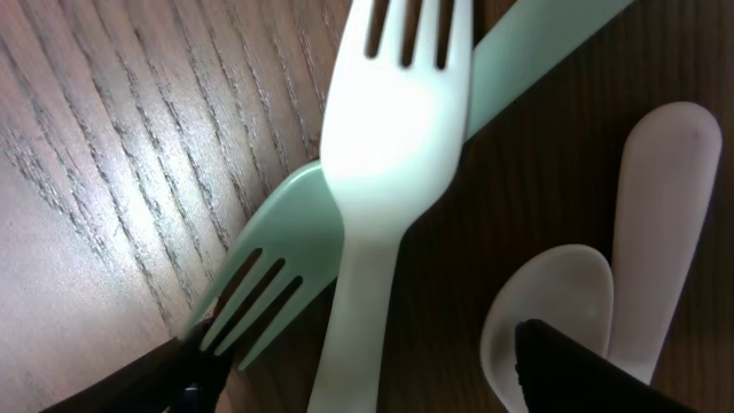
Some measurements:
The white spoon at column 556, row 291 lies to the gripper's right.
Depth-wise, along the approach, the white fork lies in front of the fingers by 0.6 centimeters.
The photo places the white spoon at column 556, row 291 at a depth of 9.5 centimeters.
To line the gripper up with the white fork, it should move 0.6 centimeters to the right and 5.8 centimeters up.
